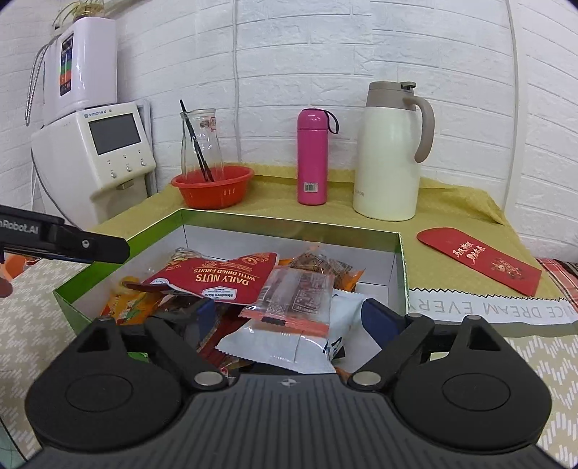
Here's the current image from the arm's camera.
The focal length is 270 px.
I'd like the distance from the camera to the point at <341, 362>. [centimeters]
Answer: It's about 20.0 cm away.
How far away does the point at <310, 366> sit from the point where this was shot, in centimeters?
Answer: Looks like 14.1 cm.
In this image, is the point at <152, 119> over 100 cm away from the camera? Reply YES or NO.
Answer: NO
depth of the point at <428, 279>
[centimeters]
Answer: The depth is 30.3 cm.
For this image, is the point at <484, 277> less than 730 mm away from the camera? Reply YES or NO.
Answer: YES
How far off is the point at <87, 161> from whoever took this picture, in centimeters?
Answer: The point at <87, 161> sits about 50.0 cm away.
